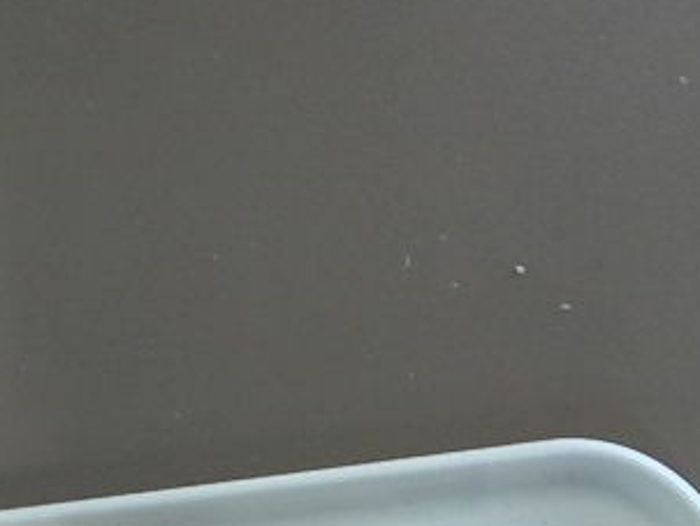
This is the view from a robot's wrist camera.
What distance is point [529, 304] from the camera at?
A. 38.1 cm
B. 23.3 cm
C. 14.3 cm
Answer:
B
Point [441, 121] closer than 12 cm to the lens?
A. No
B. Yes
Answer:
A
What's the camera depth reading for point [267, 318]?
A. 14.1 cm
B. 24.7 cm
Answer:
B
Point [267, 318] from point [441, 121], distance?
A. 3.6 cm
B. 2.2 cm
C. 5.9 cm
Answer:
C
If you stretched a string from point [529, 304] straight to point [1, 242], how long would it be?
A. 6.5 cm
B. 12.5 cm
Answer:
B
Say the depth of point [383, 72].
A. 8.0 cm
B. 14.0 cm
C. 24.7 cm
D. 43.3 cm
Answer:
C
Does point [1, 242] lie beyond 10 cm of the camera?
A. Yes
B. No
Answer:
A
